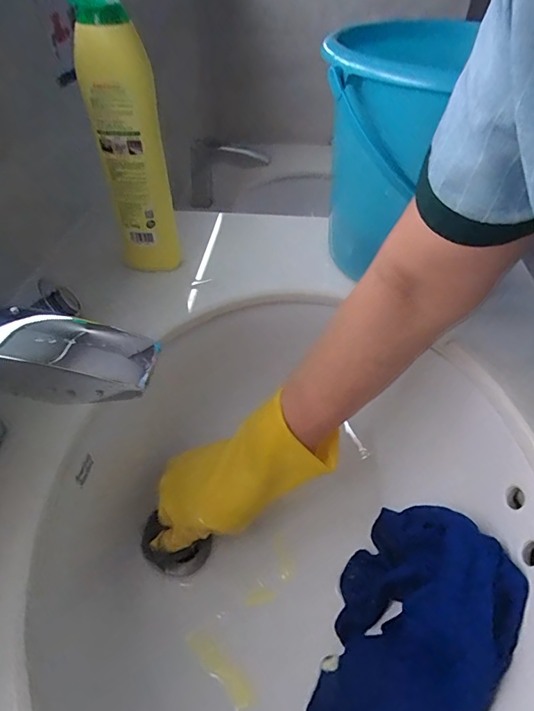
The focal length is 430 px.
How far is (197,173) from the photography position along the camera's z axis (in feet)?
3.292

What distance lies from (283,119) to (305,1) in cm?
26.2

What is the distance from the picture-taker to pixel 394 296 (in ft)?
1.152

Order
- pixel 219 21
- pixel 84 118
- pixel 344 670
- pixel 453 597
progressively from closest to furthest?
pixel 453 597 → pixel 344 670 → pixel 84 118 → pixel 219 21

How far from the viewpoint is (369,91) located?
1.214 ft

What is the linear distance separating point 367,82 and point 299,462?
1.108ft

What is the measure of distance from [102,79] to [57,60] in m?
0.183

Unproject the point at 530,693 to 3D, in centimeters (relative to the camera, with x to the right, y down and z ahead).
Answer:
(17.1, 22.0, 28.6)

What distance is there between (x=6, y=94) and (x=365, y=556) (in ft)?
1.810

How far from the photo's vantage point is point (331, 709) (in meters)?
0.341

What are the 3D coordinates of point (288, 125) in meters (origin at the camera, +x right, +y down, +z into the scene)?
(0.062, -0.655, 1.224)

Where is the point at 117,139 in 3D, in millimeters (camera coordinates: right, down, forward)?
(-140, -202, 400)

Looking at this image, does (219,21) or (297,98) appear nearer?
(219,21)

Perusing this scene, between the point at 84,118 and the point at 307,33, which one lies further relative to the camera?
the point at 307,33

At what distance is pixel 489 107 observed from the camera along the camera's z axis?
0.732ft

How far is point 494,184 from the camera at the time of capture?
249 millimetres

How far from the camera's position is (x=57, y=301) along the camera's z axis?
42.9 cm

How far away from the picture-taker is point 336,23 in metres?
1.056

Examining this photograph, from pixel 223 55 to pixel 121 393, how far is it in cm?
104.4

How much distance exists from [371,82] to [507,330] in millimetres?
271

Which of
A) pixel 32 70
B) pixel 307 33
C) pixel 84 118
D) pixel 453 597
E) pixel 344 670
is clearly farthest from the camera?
pixel 307 33

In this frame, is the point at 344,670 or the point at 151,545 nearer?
the point at 344,670

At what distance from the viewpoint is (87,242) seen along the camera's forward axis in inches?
22.63
